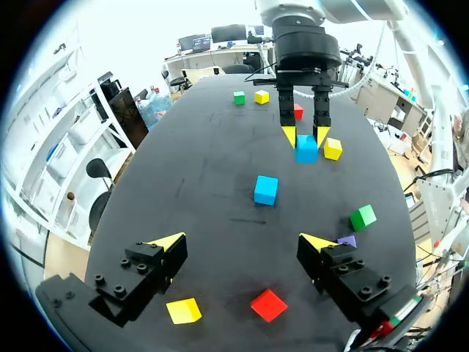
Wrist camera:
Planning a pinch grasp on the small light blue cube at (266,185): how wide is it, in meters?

about 0.029 meters

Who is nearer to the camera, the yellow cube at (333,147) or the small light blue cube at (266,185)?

the small light blue cube

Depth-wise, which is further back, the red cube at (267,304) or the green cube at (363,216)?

the green cube

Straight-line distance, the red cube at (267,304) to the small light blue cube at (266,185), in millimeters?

about 159 millimeters

